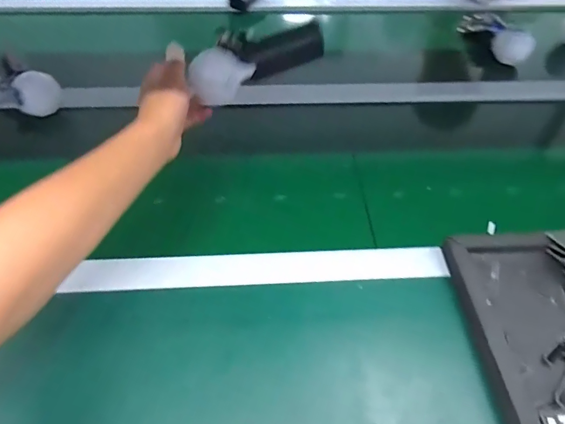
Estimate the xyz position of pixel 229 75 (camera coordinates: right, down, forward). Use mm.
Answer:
(-65, -166, 512)

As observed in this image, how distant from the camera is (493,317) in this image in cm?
41.5

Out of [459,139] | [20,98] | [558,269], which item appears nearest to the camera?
[558,269]

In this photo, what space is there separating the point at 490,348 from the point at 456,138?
3.396 feet

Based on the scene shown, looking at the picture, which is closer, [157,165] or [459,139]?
[157,165]

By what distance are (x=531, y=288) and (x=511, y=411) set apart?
0.145 metres

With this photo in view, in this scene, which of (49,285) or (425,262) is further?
(425,262)

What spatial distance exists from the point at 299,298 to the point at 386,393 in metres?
0.125

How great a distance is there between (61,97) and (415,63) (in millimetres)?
1062

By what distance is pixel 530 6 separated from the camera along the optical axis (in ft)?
2.707

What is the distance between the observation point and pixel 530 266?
0.469 m

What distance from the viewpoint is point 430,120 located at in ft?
4.213

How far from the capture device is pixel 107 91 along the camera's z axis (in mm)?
692

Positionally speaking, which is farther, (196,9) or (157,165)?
(196,9)

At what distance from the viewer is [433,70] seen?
1299mm

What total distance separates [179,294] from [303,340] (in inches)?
5.33

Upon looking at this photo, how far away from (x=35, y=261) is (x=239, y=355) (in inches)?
7.90

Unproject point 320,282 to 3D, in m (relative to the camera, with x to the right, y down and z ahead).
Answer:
(0.042, 0.077, 0.458)

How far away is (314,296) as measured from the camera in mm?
450

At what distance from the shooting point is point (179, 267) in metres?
0.470

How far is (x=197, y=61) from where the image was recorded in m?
0.510

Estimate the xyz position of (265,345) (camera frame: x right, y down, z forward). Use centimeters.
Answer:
(-1.7, 13.4, 42.0)

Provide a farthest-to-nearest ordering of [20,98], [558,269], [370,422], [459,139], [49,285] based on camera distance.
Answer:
1. [459,139]
2. [20,98]
3. [558,269]
4. [370,422]
5. [49,285]
